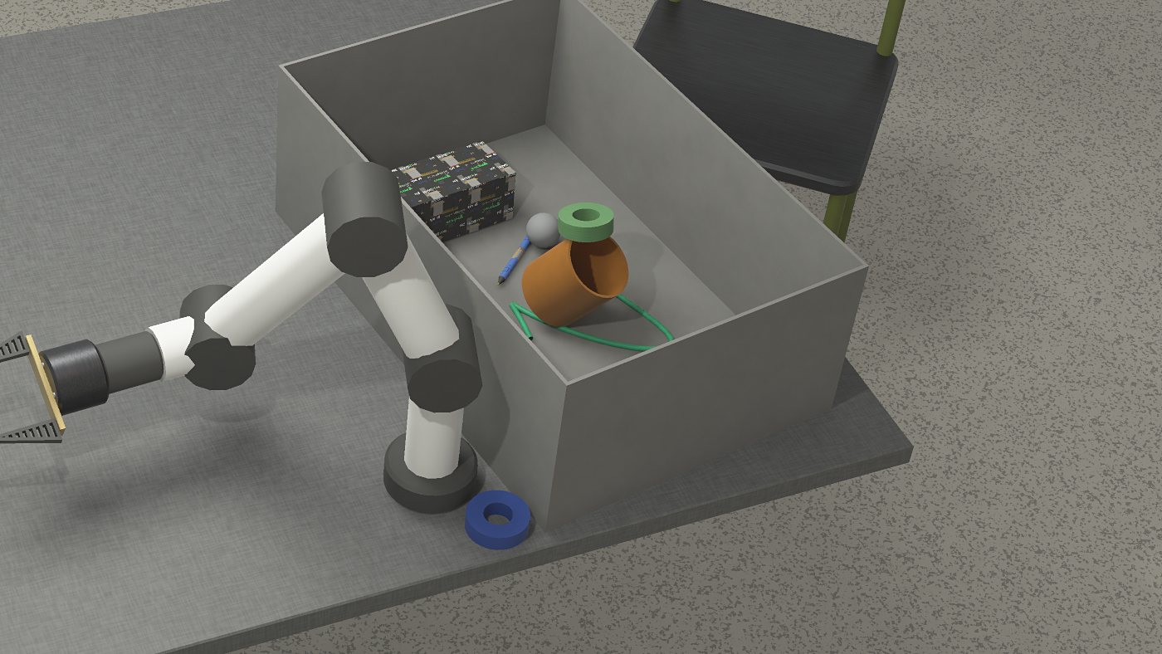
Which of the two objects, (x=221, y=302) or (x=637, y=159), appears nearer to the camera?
(x=221, y=302)

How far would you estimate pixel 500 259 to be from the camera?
2.641 m

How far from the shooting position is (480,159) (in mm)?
2664

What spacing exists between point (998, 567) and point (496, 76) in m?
1.322

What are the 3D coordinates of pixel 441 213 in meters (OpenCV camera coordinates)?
(-0.168, -0.136, 2.615)

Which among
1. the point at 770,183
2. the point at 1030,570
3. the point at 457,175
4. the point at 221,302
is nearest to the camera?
the point at 221,302

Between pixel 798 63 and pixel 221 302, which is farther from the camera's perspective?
pixel 798 63

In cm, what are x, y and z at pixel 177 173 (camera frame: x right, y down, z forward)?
(-50.1, -19.0, 269.7)

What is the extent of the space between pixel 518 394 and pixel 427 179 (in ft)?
1.465

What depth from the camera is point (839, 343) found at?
2434 millimetres

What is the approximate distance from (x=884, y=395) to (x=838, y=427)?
133.1 cm

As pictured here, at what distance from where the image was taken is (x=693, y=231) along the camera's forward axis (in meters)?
2.633

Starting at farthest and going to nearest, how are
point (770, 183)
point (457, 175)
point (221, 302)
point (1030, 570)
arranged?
point (1030, 570), point (457, 175), point (770, 183), point (221, 302)

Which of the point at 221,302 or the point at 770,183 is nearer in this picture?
the point at 221,302

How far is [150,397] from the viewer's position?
2408 millimetres

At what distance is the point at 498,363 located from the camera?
2288 millimetres

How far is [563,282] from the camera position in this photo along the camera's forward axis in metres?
2.482

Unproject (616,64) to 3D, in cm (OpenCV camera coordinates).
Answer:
(4.3, -32.1, 265.7)

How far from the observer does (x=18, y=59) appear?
2833 mm

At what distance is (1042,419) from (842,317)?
1.503 m

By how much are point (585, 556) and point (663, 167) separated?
0.988m

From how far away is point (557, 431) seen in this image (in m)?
2.225

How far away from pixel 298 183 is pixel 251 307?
406mm
